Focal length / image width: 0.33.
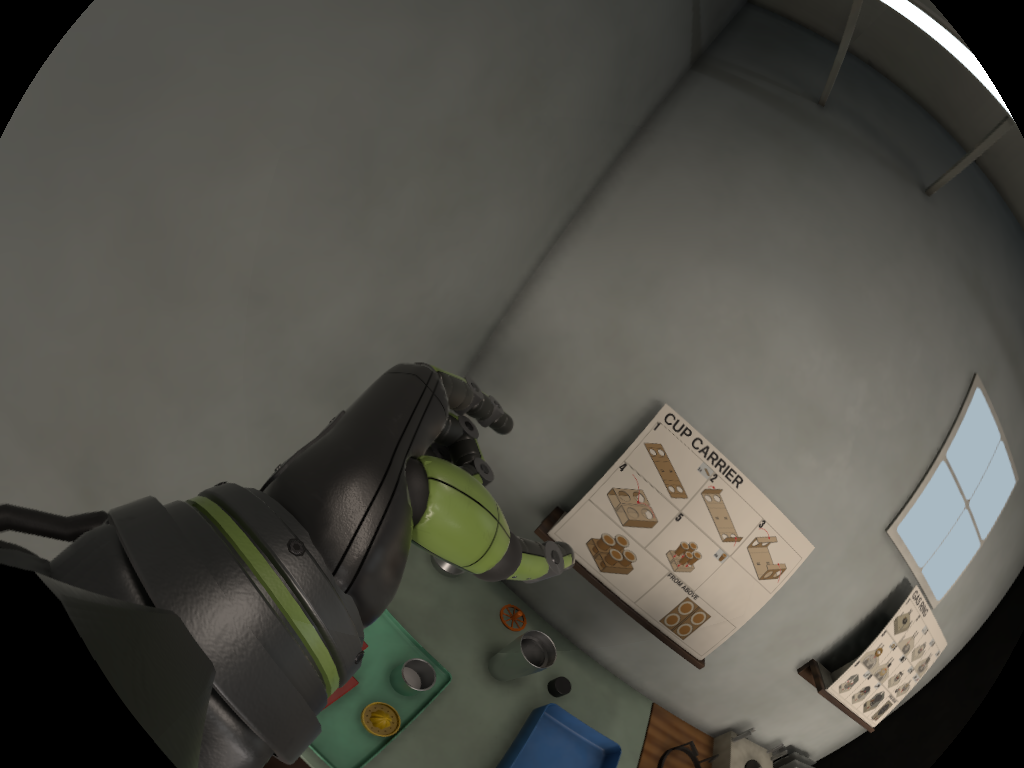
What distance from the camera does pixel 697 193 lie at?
516mm

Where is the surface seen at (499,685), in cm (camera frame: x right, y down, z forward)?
(-2.4, 57.4, 47.3)

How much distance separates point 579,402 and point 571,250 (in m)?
0.298

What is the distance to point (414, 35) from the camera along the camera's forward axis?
0.183 meters

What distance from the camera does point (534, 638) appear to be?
1.686ft

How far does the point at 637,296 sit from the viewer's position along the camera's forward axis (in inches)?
22.98

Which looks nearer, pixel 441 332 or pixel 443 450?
pixel 443 450

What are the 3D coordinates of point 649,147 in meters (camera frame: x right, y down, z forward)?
(0.282, -0.484, 0.545)

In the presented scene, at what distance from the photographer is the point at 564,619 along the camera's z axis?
0.666m

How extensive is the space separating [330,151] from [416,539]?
31.7 cm

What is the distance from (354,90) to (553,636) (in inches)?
38.91

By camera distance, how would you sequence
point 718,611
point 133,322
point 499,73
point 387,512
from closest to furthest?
point 387,512 < point 133,322 < point 499,73 < point 718,611

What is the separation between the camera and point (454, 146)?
321 mm

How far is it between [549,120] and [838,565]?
96.7 centimetres

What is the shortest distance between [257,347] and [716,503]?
2.261 ft

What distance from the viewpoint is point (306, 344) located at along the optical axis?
1.182 ft

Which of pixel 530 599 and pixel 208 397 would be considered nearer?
pixel 208 397

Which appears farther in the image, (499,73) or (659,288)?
(659,288)

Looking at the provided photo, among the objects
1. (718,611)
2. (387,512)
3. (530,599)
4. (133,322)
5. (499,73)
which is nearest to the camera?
(387,512)

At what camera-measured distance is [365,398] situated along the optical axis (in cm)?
10.9

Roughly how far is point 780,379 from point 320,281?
2.318 feet

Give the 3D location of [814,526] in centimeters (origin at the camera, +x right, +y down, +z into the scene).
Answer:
(58.3, 27.5, 43.5)

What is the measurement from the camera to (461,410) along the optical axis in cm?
18.3
